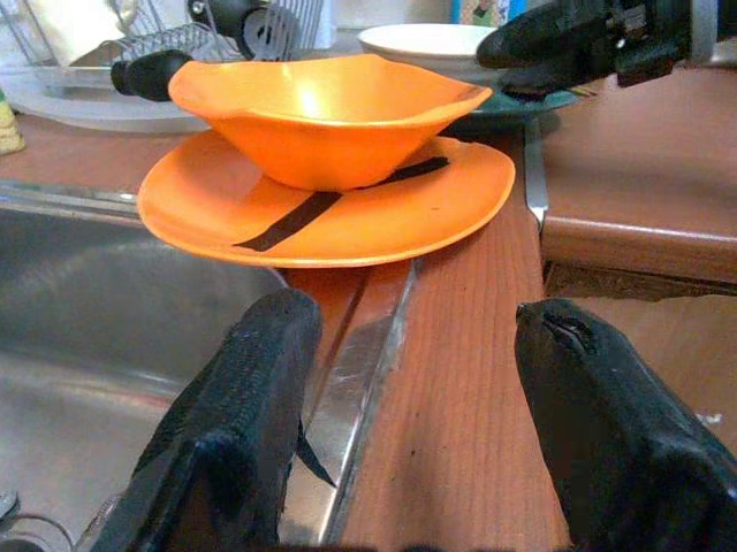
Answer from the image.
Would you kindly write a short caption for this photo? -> Orange dishes stacked beside a kitchen sink.
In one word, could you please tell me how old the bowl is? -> Unknown
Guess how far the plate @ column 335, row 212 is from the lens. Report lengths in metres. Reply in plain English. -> Somewhere near 0.269m.
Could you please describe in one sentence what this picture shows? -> A dark gripper's fingers frame a kitchen counter beside a metal sink, where an orange bowl sits on an orange plate with other dishes behind.
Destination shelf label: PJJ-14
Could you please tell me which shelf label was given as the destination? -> PJJ-14
